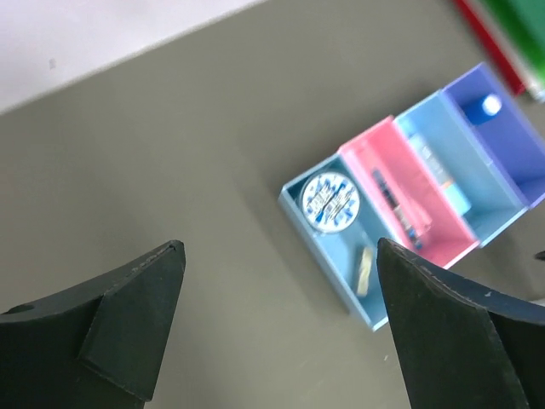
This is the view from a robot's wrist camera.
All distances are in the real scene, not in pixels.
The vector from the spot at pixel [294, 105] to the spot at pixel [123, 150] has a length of 22cm.
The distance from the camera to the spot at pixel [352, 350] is 39cm.
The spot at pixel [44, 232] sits 36cm from the camera.
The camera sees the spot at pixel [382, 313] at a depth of 33cm.
